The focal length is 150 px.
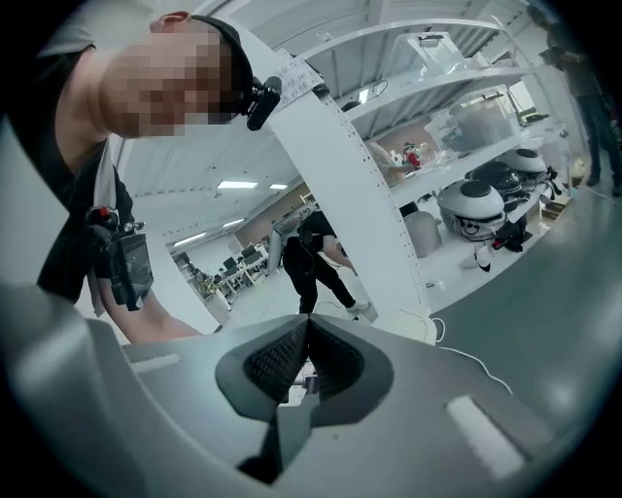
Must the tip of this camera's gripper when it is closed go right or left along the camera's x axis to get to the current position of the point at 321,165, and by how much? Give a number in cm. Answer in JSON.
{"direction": "right", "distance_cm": 3.9}

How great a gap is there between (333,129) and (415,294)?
794mm

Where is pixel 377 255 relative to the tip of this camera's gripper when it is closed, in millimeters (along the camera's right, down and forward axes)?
(276, -6, 471)

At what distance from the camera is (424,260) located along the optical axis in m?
0.720

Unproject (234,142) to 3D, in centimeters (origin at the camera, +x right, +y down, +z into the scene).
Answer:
(-137.2, -178.7, 210.3)

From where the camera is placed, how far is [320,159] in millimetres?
500

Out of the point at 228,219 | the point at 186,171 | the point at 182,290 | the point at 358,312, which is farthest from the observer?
the point at 228,219

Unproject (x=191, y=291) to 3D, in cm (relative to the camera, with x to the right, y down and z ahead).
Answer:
(-278.9, 109.5, 274.3)

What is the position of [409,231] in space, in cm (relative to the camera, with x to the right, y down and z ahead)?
(55.0, -6.8, 74.4)

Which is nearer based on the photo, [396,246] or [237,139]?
[396,246]

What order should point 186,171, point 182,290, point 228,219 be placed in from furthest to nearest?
point 228,219 > point 182,290 > point 186,171

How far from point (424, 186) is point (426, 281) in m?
0.492

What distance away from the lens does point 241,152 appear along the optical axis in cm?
247.4

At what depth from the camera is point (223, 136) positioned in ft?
5.931

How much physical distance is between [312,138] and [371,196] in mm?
313

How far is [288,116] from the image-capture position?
460 millimetres

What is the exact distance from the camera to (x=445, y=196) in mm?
697

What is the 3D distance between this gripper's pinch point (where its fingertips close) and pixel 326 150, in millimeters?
554

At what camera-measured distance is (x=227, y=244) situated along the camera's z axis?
4.684 metres

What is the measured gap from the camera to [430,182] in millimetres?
519

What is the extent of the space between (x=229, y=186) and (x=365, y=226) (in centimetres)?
306.3

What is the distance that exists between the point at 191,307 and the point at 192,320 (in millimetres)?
282

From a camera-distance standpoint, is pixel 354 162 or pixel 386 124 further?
pixel 386 124

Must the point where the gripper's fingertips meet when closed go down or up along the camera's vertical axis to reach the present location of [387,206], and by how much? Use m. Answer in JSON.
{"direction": "up", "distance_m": 0.198}

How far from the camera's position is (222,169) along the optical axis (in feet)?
8.561

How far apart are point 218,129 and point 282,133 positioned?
211.1cm

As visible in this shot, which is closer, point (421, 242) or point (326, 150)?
point (326, 150)
